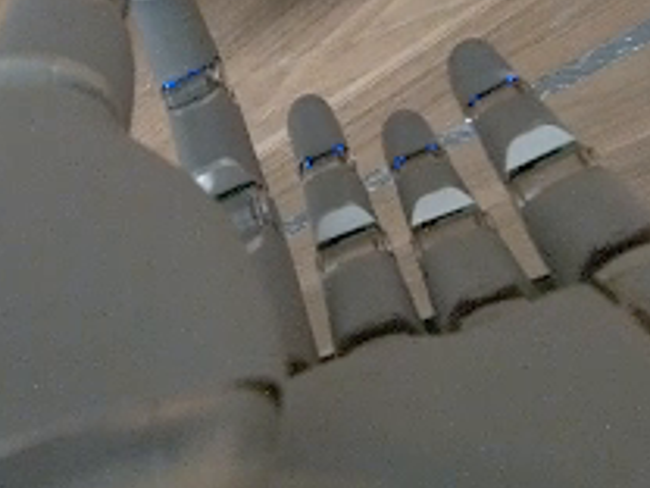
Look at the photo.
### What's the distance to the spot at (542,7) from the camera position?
27.7 cm.

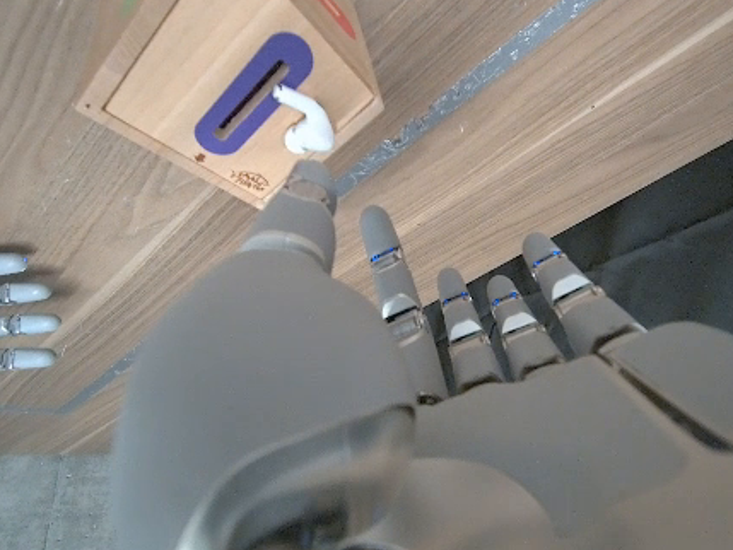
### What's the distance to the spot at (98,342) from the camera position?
48.3 cm.

